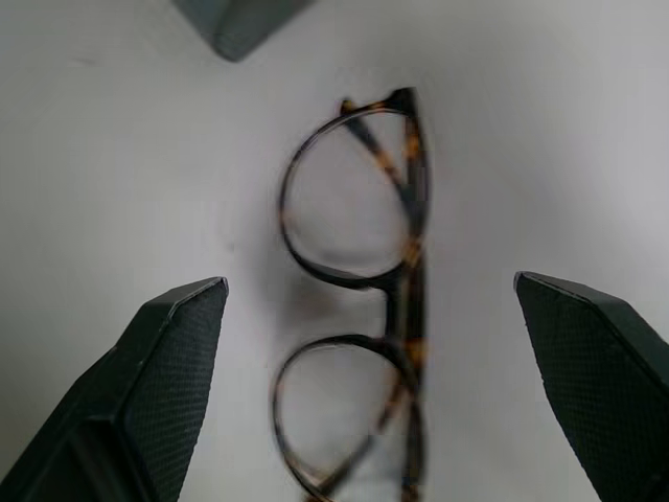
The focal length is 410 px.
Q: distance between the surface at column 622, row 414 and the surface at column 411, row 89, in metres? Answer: 0.110 metres
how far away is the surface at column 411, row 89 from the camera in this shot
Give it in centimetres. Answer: 13.8 centimetres
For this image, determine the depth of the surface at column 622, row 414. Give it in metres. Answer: 0.065 metres
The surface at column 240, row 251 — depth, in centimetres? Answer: 13.4 centimetres
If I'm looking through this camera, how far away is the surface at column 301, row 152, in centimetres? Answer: 13.5 centimetres
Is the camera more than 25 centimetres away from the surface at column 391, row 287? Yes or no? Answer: No
